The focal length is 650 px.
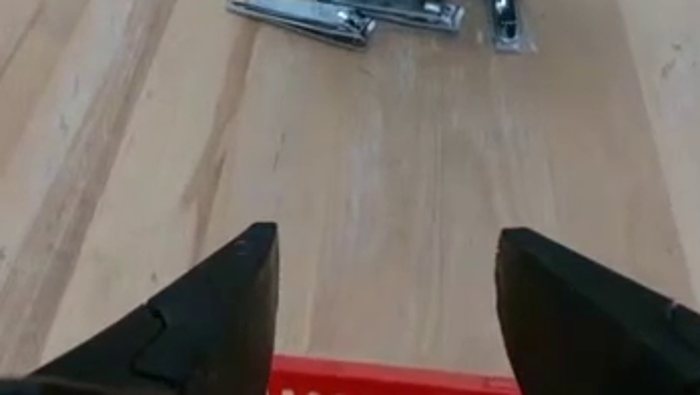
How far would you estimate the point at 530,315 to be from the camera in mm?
92

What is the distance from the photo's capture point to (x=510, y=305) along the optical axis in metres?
0.100

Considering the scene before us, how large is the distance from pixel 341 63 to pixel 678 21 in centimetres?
17.7

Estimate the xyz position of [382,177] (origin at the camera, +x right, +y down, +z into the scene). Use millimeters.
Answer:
(13, -9, 275)

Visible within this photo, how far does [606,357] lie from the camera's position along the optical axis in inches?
2.89

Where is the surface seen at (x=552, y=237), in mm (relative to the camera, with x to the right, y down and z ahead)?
(79, 15, 262)

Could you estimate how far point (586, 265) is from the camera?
0.090 meters

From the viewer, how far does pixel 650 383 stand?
0.066 metres

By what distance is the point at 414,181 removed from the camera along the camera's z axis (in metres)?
0.274

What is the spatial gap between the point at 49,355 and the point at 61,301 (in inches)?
0.80

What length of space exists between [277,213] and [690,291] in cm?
15.9

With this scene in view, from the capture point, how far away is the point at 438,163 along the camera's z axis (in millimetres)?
280

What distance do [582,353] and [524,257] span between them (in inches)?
0.70

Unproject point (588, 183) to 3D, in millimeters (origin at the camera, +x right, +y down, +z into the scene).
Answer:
(99, -7, 276)

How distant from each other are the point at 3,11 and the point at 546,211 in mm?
289

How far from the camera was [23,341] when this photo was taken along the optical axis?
0.231m

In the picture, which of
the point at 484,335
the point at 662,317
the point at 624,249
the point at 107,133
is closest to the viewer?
the point at 662,317

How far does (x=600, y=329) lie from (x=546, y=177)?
0.212m

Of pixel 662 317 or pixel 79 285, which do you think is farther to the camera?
pixel 79 285

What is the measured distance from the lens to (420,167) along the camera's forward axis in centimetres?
27.8

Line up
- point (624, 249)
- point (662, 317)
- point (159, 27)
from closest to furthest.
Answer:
point (662, 317) < point (624, 249) < point (159, 27)

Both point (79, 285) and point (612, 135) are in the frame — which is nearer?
point (79, 285)

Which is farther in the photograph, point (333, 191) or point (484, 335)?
point (333, 191)
